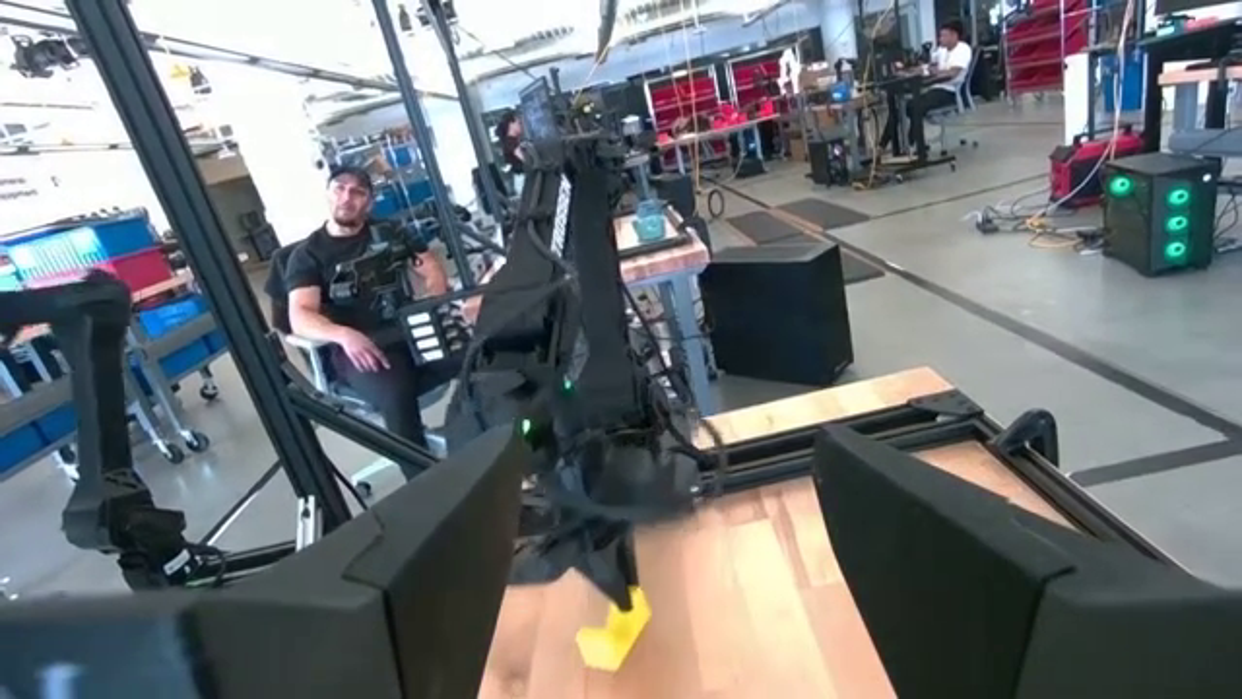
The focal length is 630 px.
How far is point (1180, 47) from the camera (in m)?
3.219
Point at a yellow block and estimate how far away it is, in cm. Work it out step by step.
Position in the image: (606, 643)
Endpoints: (584, 662), (649, 609)
Size in pixels = sqrt((649 - 584)^2 + (662 - 609)^2) = 84 px
Real size ≈ 6.9 cm
Depth = focal length * real size / size in pixels = 630 * 6.9 / 84 = 51.8 cm
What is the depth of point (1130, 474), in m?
1.769
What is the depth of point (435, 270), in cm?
210.0
